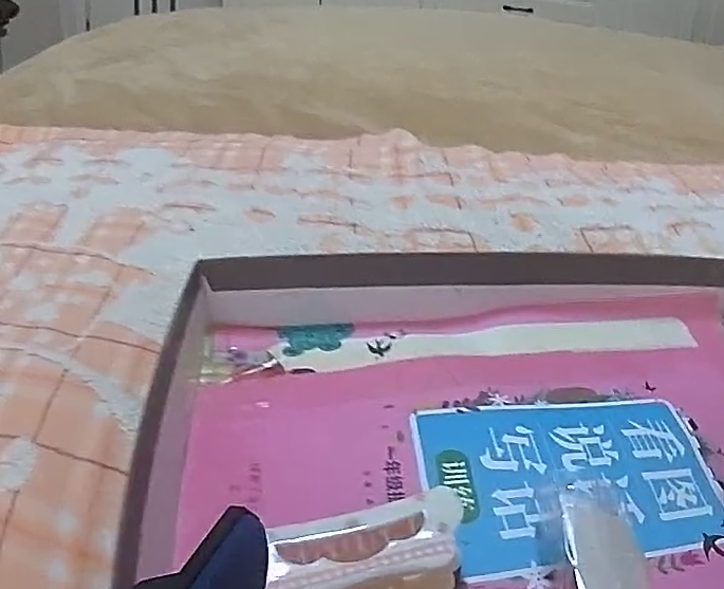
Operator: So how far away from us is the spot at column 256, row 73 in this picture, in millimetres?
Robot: 838 millimetres
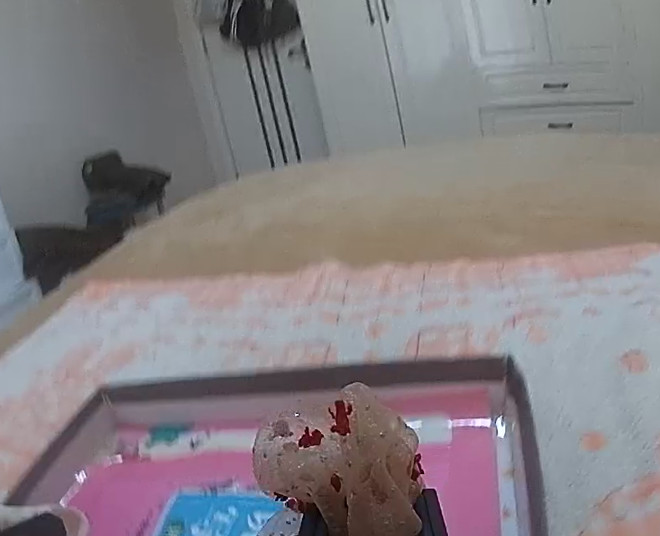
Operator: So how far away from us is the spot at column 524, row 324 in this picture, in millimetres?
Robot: 377 millimetres
